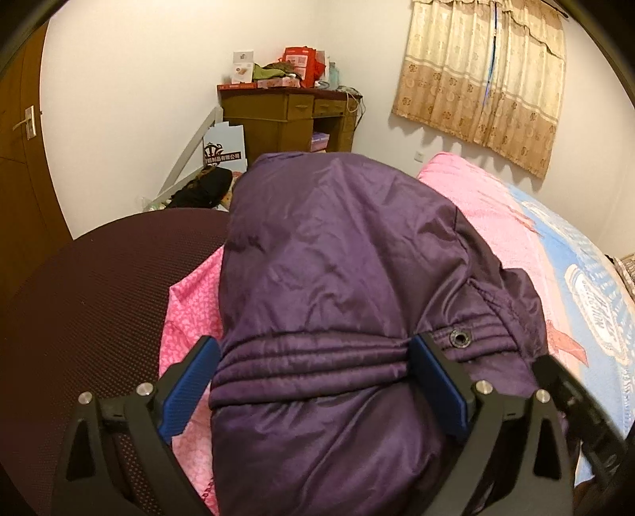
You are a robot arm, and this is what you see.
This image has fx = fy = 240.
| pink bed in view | Yes. |
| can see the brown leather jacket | No. |
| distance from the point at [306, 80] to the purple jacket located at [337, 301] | 81 inches. |
